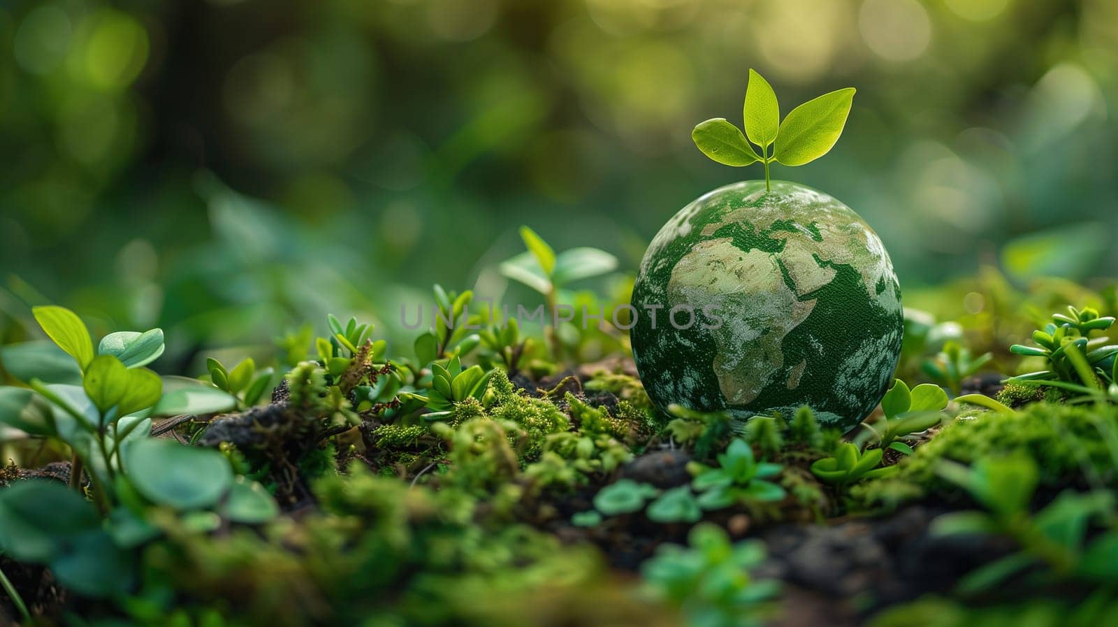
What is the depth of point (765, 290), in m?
0.713
